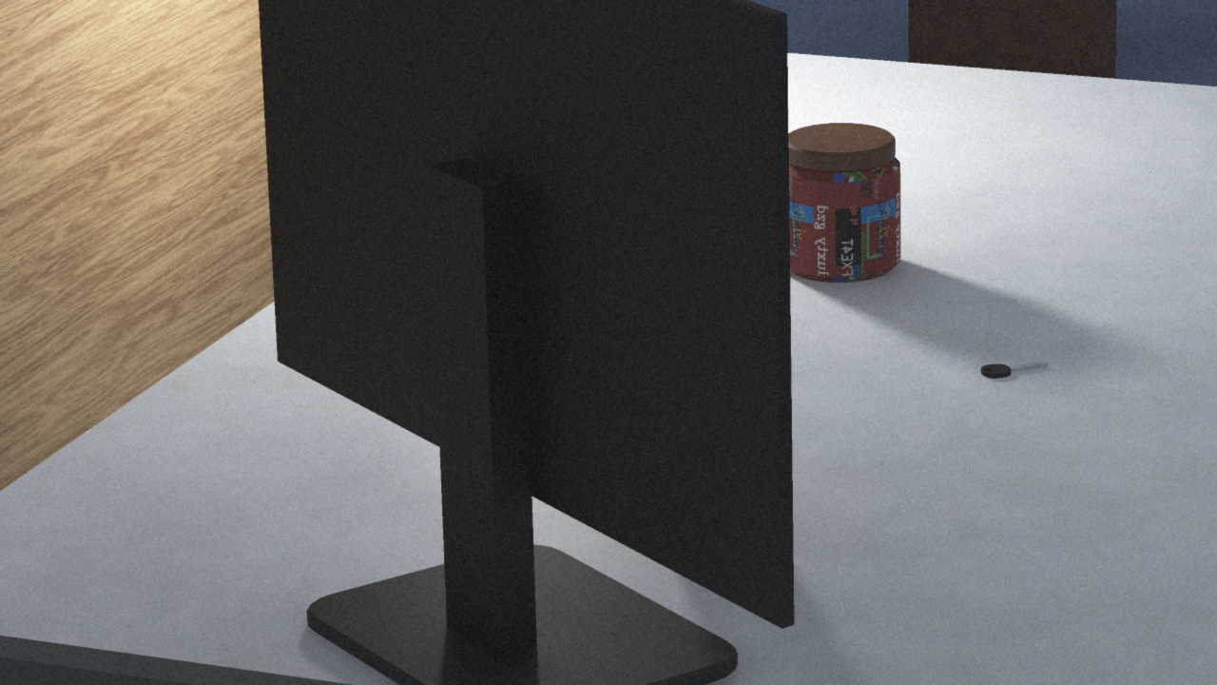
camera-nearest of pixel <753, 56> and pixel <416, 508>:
pixel <753, 56>
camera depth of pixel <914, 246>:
3.06 m
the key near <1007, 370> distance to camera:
2.79 m
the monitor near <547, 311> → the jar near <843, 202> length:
0.71 m
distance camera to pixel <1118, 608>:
2.41 m
